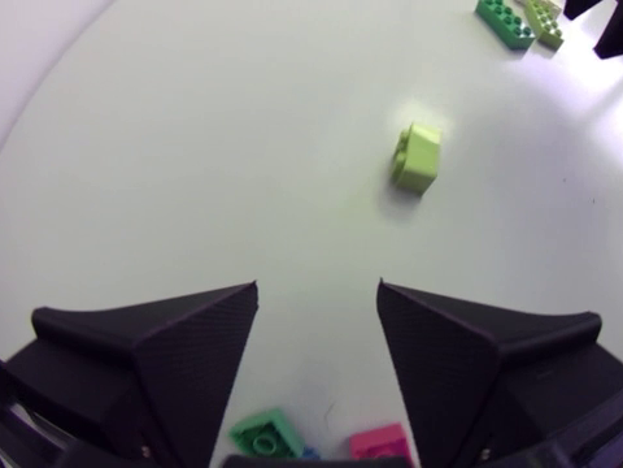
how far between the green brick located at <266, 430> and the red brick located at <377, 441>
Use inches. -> 2.5in
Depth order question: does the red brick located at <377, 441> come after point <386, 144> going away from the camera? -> No
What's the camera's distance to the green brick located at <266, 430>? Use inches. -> 5.6in
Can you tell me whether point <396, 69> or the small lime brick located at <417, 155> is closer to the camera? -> The small lime brick located at <417, 155>
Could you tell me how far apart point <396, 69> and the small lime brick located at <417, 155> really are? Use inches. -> 3.8in
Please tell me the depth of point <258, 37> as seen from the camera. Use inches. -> 8.5in
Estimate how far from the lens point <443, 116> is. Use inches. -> 7.3in
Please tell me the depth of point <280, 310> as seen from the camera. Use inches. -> 6.8in
